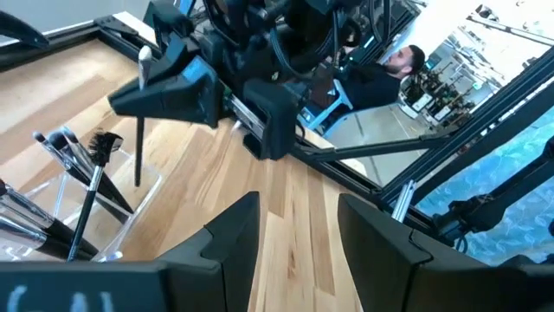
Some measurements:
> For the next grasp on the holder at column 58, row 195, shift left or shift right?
Left
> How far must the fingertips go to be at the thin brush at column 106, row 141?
About 0.198 m
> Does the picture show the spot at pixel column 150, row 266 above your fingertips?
No
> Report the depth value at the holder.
About 0.293 m
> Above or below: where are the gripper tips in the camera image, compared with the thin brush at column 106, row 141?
Below
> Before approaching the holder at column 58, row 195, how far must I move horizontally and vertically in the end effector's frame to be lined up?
Left 0.244 m and down 0.081 m
